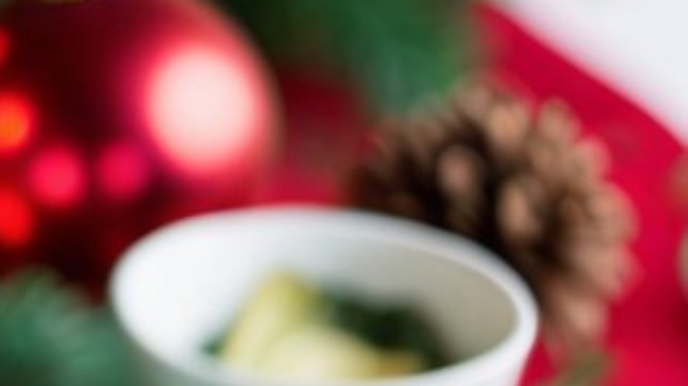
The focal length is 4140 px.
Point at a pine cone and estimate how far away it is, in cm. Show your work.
Pixel: (511, 198)
Endpoints: (389, 119), (629, 281)
Apparent span = √((629 − 389)² + (281 − 119)²) = 290 px
Real span ≈ 5.1 cm
Distance = focal length × real span ÷ apparent span = 4140 × 5.1 ÷ 290 = 72.8 cm
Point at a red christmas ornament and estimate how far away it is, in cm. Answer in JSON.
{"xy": [97, 114], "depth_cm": 71.5}
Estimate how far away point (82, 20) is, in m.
0.72
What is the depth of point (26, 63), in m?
0.72
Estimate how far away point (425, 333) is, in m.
0.69
